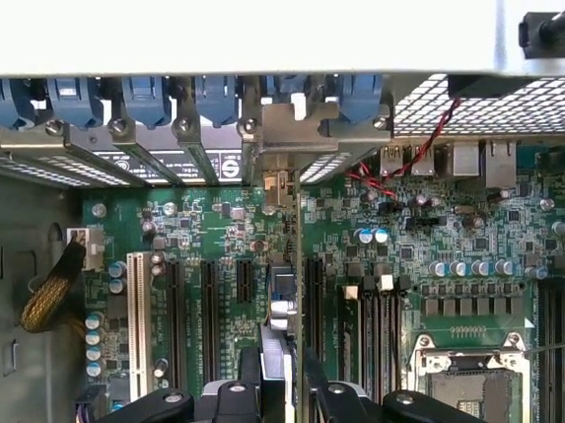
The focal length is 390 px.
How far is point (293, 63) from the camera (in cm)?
7.8
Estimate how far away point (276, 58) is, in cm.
7.8
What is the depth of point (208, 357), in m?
0.226
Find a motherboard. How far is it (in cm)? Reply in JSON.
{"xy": [423, 278], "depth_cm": 23.3}
